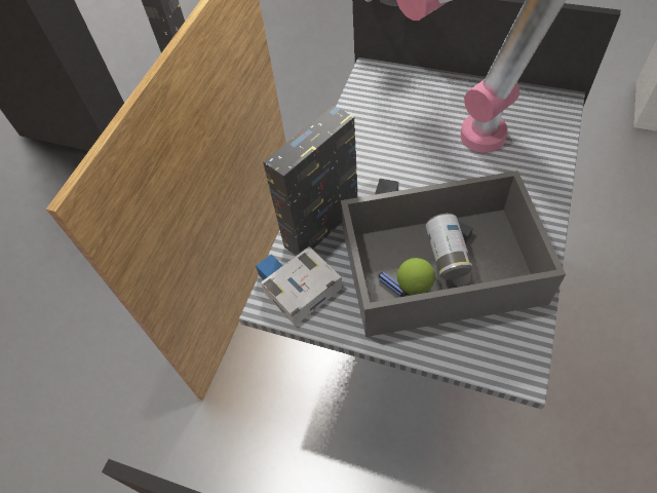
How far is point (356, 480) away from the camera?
66.72 inches

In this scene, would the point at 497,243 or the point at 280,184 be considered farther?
the point at 497,243

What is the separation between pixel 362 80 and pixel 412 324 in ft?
2.488

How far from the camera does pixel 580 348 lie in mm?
1872

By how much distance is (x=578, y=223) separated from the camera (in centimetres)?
214.7

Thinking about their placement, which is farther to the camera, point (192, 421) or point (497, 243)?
point (192, 421)

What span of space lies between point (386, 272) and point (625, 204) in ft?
4.686

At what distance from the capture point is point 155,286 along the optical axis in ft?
4.591

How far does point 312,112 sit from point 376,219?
147.6 cm

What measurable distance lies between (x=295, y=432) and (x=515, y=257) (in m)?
0.957

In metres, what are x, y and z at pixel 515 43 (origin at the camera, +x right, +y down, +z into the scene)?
(0.370, -0.401, 1.113)

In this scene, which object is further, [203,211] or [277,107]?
[277,107]

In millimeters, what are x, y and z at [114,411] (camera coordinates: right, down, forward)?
(-710, 547, 1867)

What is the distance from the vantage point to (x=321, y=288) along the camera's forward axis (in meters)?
1.147

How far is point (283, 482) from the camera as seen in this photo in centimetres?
170.6

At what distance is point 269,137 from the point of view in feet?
6.210

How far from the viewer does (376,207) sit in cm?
119.7
